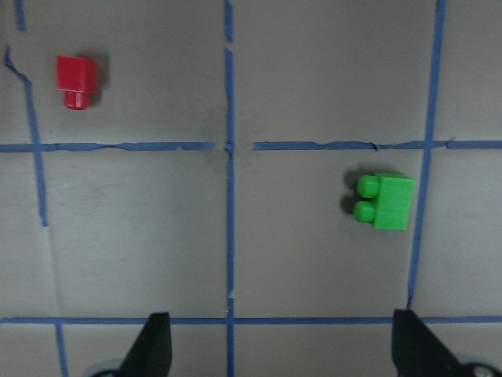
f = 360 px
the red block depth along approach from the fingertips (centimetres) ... 25
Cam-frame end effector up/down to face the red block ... up
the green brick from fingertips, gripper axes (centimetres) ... 15 right, then 3 up, then 26 forward
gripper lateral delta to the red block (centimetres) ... 21 left
